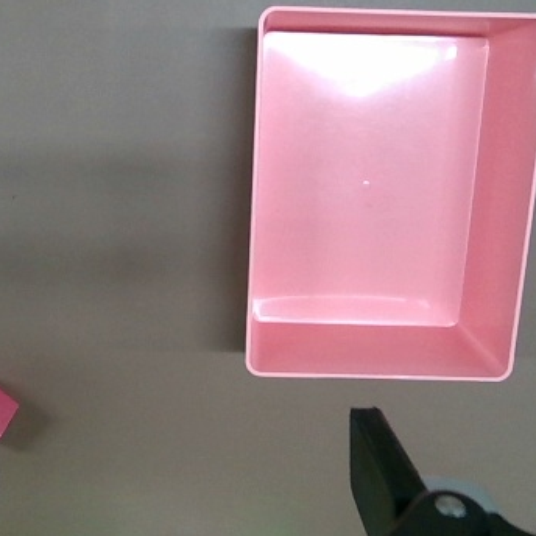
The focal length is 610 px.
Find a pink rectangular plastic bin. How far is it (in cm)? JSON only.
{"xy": [401, 119], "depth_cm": 59.1}
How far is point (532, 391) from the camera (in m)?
0.650
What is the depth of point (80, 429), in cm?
66.8
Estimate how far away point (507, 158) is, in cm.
54.7
